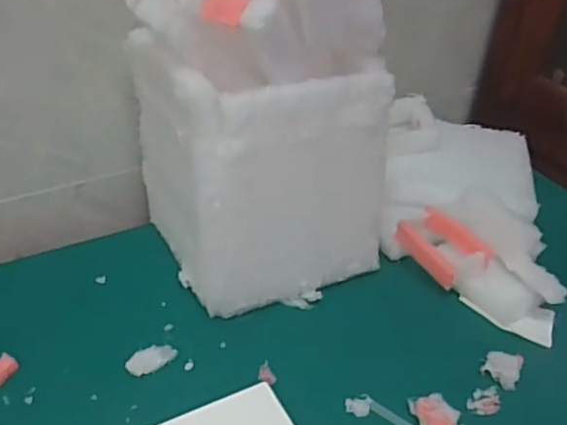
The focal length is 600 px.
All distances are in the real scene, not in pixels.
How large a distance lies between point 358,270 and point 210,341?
7.06 inches

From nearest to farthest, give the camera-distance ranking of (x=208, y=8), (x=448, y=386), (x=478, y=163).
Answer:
(x=208, y=8)
(x=448, y=386)
(x=478, y=163)

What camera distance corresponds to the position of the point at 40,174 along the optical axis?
2.242 feet

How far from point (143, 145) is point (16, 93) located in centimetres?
13.8

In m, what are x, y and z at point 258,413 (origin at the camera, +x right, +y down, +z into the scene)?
(-0.021, 0.172, 0.505)

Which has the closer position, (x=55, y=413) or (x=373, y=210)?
(x=55, y=413)

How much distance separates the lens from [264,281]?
1.951ft

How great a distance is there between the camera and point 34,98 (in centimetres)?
63.5

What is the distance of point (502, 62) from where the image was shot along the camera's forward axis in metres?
0.884

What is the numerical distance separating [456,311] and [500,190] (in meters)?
0.184

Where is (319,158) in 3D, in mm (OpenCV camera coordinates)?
(34, -50, 555)

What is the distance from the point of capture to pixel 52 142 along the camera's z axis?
2.195 feet

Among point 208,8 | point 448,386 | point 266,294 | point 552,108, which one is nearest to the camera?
point 208,8

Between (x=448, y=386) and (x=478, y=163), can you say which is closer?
(x=448, y=386)

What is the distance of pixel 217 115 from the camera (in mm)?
491

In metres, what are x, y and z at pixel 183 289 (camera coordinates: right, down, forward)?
(-0.104, 0.082, 0.627)

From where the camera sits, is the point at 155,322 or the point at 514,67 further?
the point at 514,67

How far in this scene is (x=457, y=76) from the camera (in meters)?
0.945

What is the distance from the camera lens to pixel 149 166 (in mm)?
685

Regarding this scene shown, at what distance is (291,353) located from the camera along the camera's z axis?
1.871 ft

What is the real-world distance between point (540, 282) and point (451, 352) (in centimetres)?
12.5

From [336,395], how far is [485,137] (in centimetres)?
44.6

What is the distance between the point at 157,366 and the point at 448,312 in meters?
0.303
